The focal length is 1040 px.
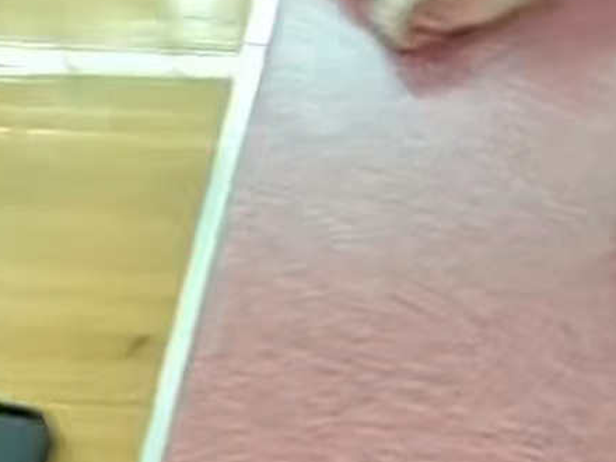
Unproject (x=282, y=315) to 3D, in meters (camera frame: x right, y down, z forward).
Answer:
(-0.012, 0.038, 0.480)

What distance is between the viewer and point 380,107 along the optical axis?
56.7 centimetres

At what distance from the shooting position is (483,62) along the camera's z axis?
60.7 cm

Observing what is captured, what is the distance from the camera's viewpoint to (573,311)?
1.551 feet

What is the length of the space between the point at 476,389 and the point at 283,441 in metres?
0.086

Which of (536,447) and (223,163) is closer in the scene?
(536,447)

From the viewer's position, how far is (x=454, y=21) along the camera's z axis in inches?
24.18

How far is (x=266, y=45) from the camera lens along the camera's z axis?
0.605 metres

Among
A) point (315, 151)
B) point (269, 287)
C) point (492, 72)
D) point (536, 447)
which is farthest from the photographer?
point (492, 72)

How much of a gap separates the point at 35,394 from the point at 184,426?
0.081 m

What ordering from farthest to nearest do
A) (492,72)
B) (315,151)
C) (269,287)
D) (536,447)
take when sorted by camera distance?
(492,72) → (315,151) → (269,287) → (536,447)

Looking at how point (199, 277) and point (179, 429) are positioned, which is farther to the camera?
point (199, 277)

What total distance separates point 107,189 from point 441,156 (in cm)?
18.4

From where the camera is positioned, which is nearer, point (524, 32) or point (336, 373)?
point (336, 373)

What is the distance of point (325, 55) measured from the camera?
0.597 metres

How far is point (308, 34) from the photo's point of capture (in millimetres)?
610

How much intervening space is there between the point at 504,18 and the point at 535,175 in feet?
0.493

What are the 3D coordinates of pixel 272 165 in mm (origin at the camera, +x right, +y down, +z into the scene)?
(-18, -34, 537)

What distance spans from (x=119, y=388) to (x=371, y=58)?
9.45 inches

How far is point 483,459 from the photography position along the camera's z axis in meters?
0.430

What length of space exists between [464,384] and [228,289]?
11.7cm

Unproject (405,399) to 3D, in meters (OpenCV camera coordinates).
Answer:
(0.042, 0.072, 0.451)

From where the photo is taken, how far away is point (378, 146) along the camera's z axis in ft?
1.790
